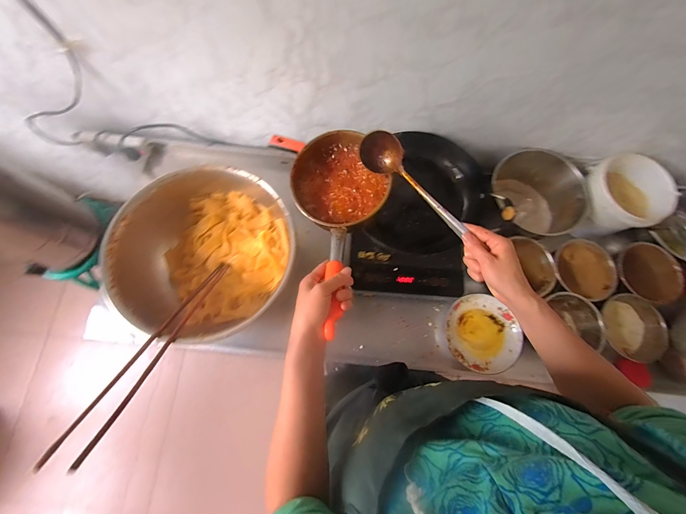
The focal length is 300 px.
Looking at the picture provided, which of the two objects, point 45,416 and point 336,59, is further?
point 45,416

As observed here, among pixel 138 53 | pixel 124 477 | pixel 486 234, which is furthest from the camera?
pixel 124 477

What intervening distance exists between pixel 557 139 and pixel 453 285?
17.97 inches

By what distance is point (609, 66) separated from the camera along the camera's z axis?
569 millimetres

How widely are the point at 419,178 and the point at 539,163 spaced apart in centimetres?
33.9

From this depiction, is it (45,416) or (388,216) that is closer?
(388,216)

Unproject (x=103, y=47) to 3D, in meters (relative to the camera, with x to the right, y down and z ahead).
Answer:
(-0.495, -0.433, 0.617)

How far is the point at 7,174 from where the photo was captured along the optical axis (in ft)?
2.43

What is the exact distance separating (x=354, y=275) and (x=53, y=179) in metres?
1.27

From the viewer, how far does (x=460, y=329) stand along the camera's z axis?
29.26 inches

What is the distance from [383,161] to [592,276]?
655 mm

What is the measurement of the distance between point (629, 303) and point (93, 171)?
1.78 m

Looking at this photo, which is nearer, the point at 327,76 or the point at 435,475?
the point at 435,475

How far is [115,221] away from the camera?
0.65 meters

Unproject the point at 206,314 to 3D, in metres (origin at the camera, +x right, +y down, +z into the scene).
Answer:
(-0.333, 0.141, 0.728)

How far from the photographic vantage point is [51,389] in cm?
128.4

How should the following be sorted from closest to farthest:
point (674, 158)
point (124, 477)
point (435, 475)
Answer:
point (435, 475), point (674, 158), point (124, 477)

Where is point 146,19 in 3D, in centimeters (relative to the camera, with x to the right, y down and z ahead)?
(-35.7, -43.1, 54.1)

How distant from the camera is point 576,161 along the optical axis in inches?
30.03

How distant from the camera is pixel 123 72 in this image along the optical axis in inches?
26.72

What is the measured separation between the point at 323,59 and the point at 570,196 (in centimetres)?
71.3

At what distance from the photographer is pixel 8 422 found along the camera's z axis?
1.26 meters

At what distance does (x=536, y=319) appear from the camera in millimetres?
397
